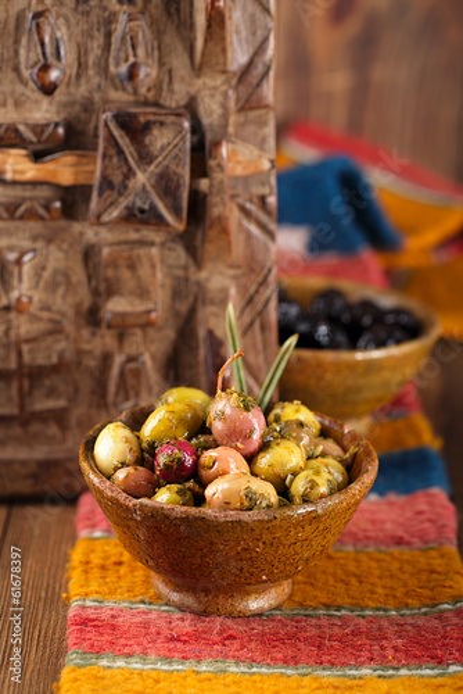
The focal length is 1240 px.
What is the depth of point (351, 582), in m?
0.582
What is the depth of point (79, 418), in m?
0.664
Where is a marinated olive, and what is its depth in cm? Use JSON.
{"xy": [236, 418], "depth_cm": 54.4}
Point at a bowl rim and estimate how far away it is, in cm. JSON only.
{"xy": [229, 517], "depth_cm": 50.4}
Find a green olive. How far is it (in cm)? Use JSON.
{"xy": [240, 493], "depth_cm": 51.4}
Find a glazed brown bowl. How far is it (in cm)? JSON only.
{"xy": [229, 539], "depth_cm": 50.9}
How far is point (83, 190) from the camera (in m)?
0.629
